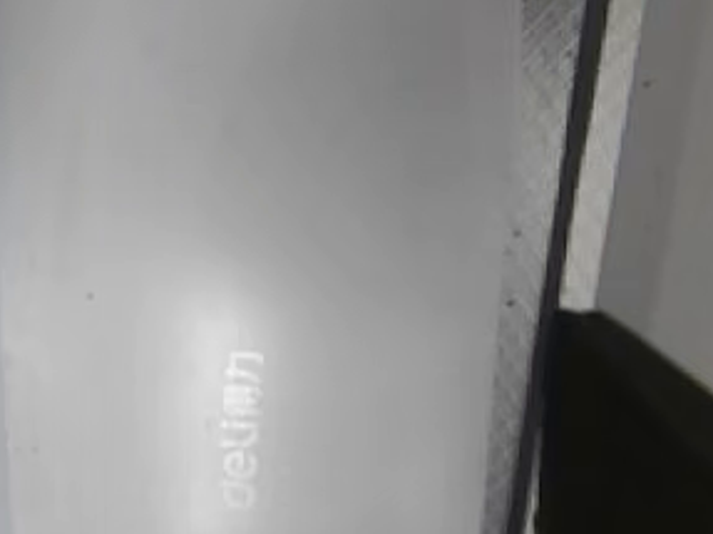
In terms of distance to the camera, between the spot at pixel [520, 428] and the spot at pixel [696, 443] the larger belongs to the spot at pixel [520, 428].
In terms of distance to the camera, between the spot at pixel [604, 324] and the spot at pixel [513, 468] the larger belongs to the spot at pixel [513, 468].
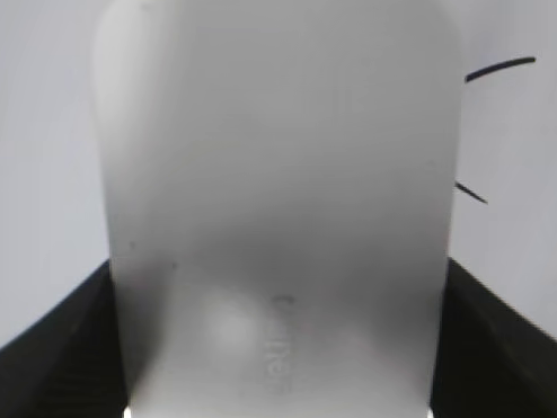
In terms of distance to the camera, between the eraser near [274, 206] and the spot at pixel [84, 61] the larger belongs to the spot at pixel [84, 61].
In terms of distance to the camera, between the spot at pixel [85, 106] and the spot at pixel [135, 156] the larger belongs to the spot at pixel [85, 106].
